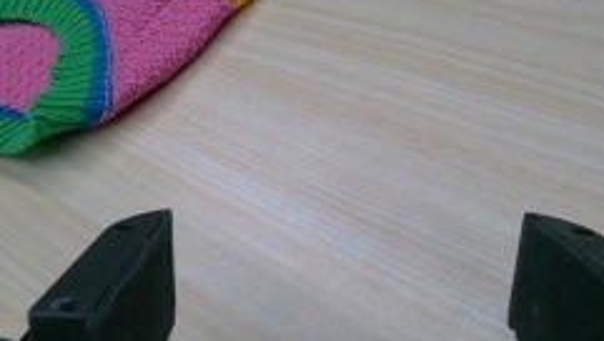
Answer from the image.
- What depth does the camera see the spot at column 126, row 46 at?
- 0.21 metres.
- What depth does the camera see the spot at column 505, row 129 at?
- 0.17 metres.
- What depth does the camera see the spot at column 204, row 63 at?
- 0.21 metres.
